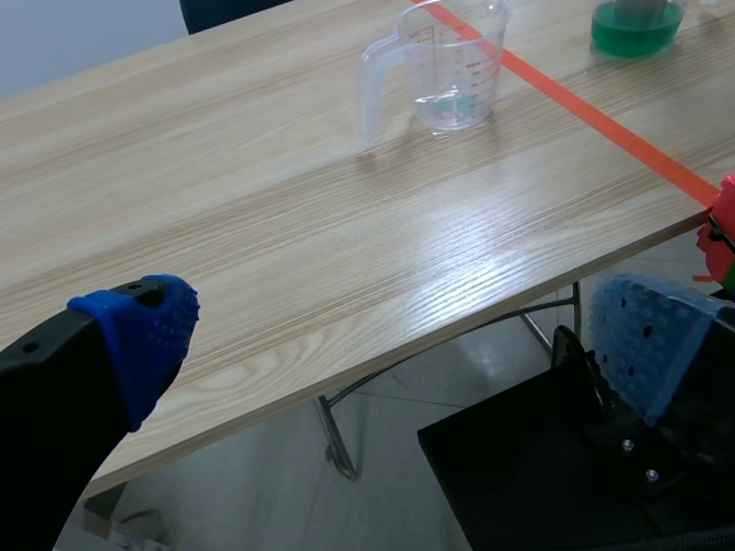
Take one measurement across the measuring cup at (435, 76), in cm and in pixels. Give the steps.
Physical size ≈ 11.0 cm
Endpoints: (420, 2), (446, 129)
Size in pixels = √((446 − 420)² + (129 − 2)²) = 130 px
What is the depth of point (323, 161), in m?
0.45
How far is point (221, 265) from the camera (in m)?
0.38
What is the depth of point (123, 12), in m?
0.91
